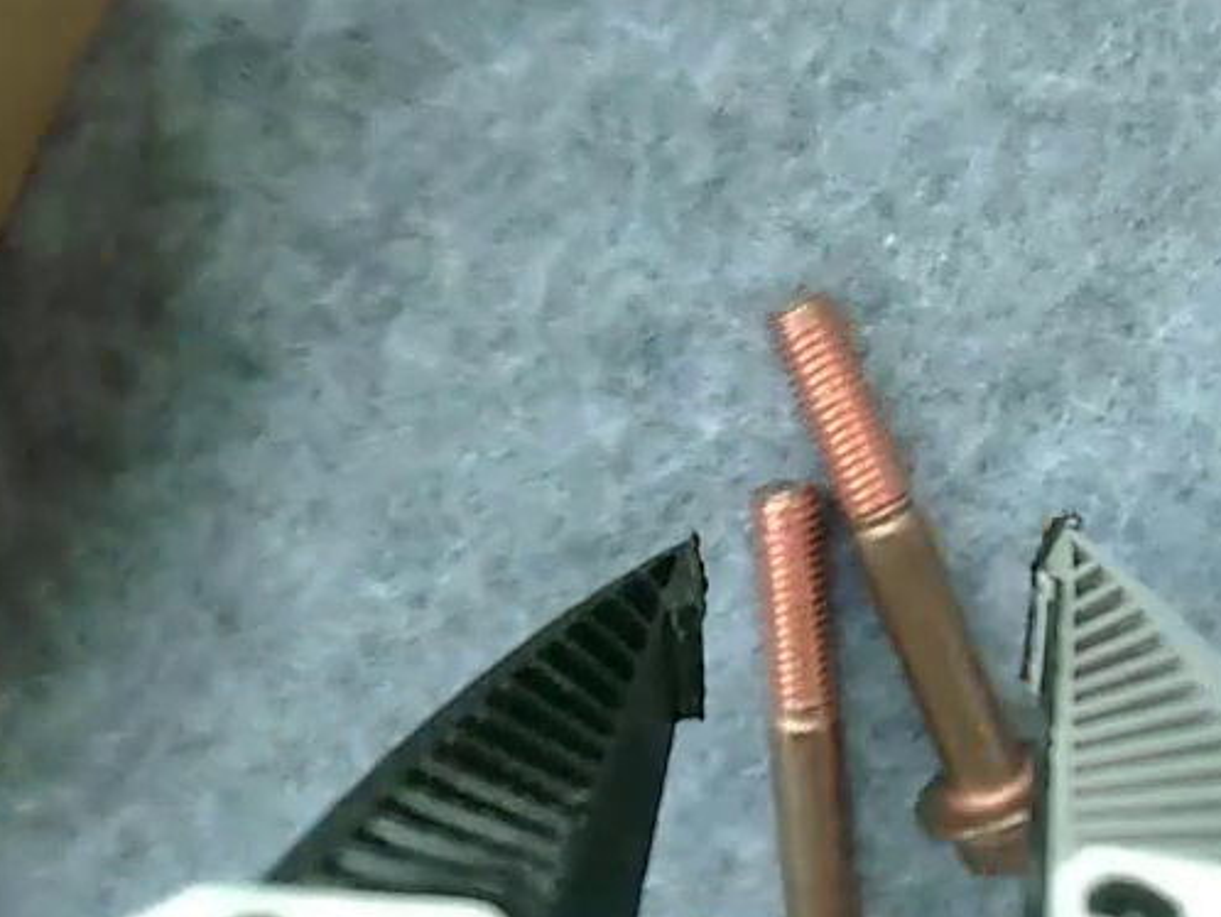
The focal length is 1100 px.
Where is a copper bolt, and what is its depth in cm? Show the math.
Location: (972, 807)
Opposite edges: (827, 297), (999, 875)
Size in the image = √((999 − 827)² + (875 − 297)²) = 603 px
Actual size ≈ 7.4 cm
Depth = focal length × actual size ÷ size in the image = 1100 × 7.4 ÷ 603 = 13.5 cm
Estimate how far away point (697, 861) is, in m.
0.15
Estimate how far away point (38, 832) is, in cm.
16.0
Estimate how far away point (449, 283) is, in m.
0.14
